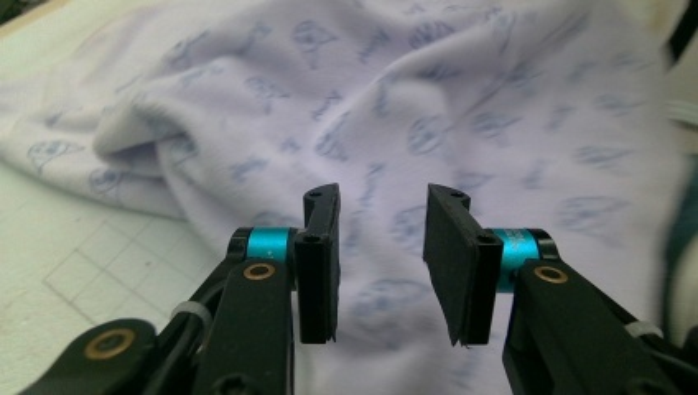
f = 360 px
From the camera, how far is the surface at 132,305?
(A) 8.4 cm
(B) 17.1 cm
(B)

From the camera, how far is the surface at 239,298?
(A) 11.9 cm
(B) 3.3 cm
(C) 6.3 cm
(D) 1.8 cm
(C)

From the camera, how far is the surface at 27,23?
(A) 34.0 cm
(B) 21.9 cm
(A)

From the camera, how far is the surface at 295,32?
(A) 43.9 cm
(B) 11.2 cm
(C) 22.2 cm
(C)

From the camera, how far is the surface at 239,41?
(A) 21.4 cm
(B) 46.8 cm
(A)

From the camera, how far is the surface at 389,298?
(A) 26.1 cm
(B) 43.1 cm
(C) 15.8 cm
(C)

